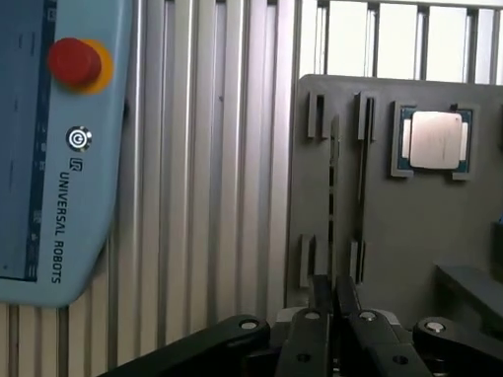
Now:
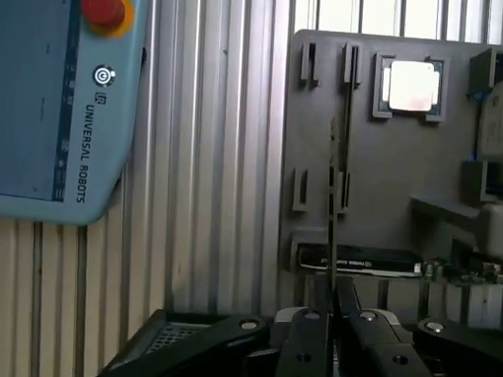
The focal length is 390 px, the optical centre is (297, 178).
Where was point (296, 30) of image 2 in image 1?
[301, 74]
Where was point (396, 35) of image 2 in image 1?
[417, 76]
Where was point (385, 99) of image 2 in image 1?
[405, 155]
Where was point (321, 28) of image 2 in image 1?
[330, 71]
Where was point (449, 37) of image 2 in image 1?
[478, 79]
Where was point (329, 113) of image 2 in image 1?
[341, 171]
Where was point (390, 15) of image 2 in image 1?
[409, 54]
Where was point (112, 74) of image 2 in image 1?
[89, 136]
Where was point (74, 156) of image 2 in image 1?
[47, 230]
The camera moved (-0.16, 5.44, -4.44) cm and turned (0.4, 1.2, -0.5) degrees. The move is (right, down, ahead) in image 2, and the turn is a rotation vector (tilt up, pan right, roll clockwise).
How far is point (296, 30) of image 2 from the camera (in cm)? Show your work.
Same point in image 1: (301, 74)
Lens distortion: small
Without the rotation = (301, 74) rotated by (-0.4, -1.2, 0.5) degrees = (294, 77)
Disparity in y = 77 − 30 = 47 px
Pixels from centre = 77 − 178 = -101 px
Depth = (focal length × move down − pixels from centre × move ahead) / disparity = (390 × 5.44 − (-101) × (-4.44)) / 47 = (2121.6 − 448.44) / 47 = 1673.16 / 47 = 35.6 cm
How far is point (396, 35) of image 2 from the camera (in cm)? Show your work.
Same point in image 1: (417, 76)
Lens distortion: small
Without the rotation = (417, 76) rotated by (-0.4, -1.2, 0.5) degrees = (409, 81)
Disparity in y = 81 − 35 = 46 px
Pixels from centre = 81 − 178 = -97 px
Depth = (focal length × move down − pixels from centre × move ahead) / disparity = (390 × 5.44 − (-97) × (-4.44)) / 46 = (2121.6 − 430.68) / 46 = 1690.92 / 46 = 36.8 cm
